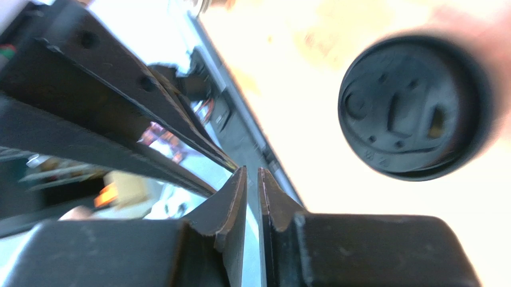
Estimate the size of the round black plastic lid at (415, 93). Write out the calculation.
True size ≈ 8.3 cm
Edge pixels: (415, 35), (415, 180)
Apparent size = 180 - 35 = 145 px
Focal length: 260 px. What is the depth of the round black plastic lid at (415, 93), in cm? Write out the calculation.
Depth = focal length * true size / apparent size = 260 * 8.3 / 145 = 14.9 cm
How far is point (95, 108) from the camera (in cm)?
13.2
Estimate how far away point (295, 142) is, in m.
0.374
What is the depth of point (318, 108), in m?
0.328
